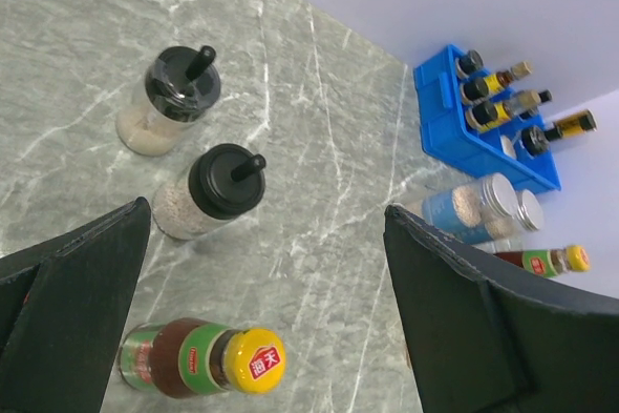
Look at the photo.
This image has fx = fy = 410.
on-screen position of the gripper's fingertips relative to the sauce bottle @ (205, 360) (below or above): above
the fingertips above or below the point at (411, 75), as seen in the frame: below
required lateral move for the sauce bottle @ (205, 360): left
